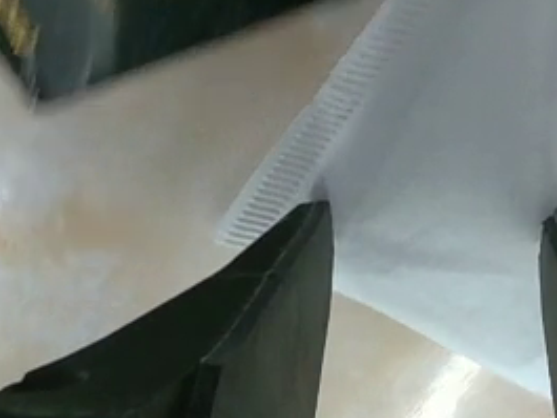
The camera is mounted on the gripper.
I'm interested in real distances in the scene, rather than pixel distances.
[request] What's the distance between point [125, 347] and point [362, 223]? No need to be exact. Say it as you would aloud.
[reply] seven centimetres
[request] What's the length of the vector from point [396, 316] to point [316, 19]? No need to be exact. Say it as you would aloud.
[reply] six centimetres
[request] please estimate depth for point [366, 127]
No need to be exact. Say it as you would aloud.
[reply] fourteen centimetres
